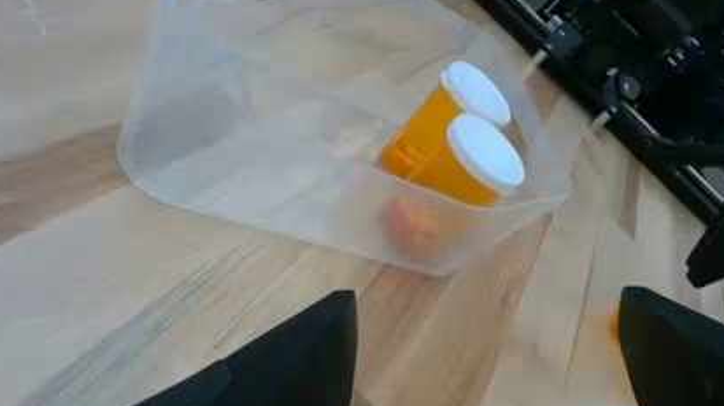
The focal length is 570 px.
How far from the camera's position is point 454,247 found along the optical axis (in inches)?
10.75

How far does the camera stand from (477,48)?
1.889 ft

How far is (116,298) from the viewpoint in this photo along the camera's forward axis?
20.2cm

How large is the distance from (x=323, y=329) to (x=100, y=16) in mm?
257

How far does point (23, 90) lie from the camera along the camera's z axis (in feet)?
0.78

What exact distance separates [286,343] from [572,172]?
0.48 meters

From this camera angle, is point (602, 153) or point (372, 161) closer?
point (372, 161)

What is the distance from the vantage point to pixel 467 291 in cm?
31.1

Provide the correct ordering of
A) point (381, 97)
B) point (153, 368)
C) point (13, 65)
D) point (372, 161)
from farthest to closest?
1. point (381, 97)
2. point (372, 161)
3. point (13, 65)
4. point (153, 368)

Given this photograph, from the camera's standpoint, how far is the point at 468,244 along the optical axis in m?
0.27

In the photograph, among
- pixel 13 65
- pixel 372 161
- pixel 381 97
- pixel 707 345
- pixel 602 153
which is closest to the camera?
pixel 707 345

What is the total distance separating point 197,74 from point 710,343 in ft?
0.57

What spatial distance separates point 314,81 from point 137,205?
0.529ft

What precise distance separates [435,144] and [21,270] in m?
0.19

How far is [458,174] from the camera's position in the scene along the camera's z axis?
0.853 feet

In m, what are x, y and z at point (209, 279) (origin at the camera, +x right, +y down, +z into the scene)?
(-0.057, 0.029, 0.227)

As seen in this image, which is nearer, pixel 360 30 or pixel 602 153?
pixel 360 30

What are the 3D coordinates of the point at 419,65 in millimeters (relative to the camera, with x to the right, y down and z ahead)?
(49, -113, 468)

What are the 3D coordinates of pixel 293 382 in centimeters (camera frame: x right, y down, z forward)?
(-0.9, 2.3, 7.5)

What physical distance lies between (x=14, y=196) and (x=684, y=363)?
210mm

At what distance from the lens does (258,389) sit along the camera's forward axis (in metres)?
0.07

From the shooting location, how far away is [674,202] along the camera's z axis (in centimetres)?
65.1

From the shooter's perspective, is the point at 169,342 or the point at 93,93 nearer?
the point at 169,342
